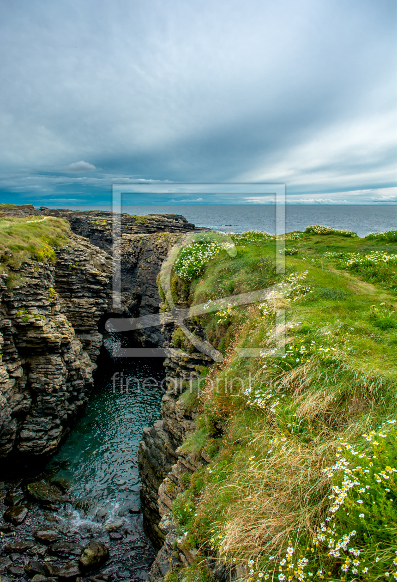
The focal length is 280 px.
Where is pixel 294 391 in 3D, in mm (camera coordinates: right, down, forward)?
(2131, 2213, 6137)

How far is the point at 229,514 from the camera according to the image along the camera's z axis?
16.1 feet

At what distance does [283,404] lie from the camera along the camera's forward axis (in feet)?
19.6

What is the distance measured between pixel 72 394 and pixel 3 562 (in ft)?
33.1

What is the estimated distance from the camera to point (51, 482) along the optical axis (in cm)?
1755

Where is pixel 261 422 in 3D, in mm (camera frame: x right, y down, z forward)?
(1374, 2894, 6086)

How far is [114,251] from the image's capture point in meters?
41.1

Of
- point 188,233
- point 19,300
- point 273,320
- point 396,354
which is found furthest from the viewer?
point 188,233

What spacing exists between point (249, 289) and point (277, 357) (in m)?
4.87

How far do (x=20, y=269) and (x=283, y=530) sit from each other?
20.2 meters

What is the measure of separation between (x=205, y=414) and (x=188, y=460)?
1867 mm

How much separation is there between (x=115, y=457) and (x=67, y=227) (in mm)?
22540

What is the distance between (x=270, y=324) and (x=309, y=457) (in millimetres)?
4276

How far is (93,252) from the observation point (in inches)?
1115

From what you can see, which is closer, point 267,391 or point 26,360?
point 267,391

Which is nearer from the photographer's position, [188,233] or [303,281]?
[303,281]

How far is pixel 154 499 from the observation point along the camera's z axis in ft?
46.6

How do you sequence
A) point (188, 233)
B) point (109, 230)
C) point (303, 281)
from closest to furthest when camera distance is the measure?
1. point (303, 281)
2. point (188, 233)
3. point (109, 230)

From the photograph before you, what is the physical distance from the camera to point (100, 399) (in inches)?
1059

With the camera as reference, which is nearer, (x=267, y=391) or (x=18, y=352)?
(x=267, y=391)

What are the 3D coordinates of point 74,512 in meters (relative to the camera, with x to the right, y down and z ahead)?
(-7.14, 12.73, 15.90)

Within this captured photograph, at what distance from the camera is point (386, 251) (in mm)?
14273

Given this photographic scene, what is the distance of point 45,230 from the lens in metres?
24.6
